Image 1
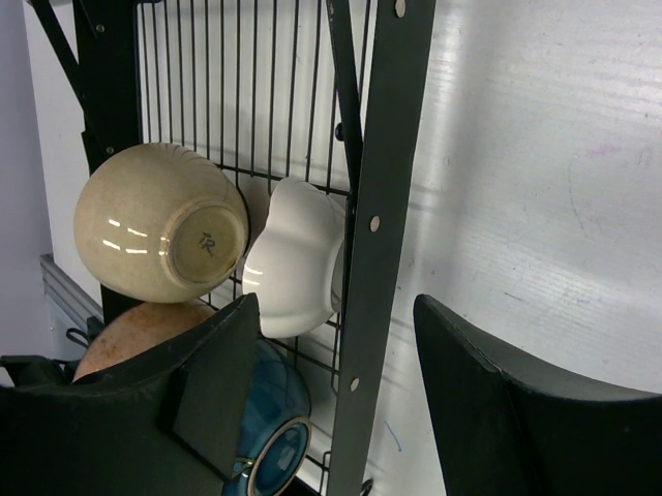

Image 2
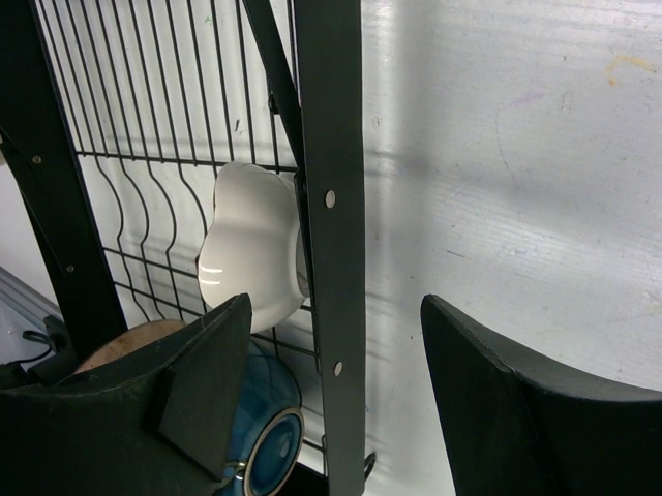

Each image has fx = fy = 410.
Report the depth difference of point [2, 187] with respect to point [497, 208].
The distance from the camera to point [2, 187] exceeds that to point [497, 208] by 33.3 centimeters.
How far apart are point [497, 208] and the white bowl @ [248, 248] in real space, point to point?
Between point [497, 208] and the white bowl @ [248, 248], the distance is 12.7 centimeters.
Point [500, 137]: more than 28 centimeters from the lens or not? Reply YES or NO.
NO
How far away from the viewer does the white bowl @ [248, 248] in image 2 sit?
The z-distance from the camera to the white bowl @ [248, 248] in image 2 is 20.7 centimeters.
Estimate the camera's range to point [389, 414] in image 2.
In camera coordinates, point [389, 414] in image 2 has a depth of 30.0 centimeters.
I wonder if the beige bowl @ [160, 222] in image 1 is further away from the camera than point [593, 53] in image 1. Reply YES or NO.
YES
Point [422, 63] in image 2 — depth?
The camera's distance to point [422, 63] in image 2 comes out to 19.8 centimeters.
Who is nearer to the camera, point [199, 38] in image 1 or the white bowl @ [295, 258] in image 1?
For point [199, 38] in image 1 versus the white bowl @ [295, 258] in image 1, closer to the camera is the white bowl @ [295, 258] in image 1.
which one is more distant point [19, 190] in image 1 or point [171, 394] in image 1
Between point [19, 190] in image 1 and point [171, 394] in image 1, the greater distance from the camera belongs to point [19, 190] in image 1.
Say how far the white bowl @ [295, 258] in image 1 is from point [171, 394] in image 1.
The distance from the white bowl @ [295, 258] in image 1 to point [171, 394] in image 1 is 14.6 centimeters.
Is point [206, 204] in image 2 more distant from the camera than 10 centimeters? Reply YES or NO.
YES
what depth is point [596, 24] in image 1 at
The z-distance from the camera to point [596, 24] in image 1 is 17.4 centimeters.
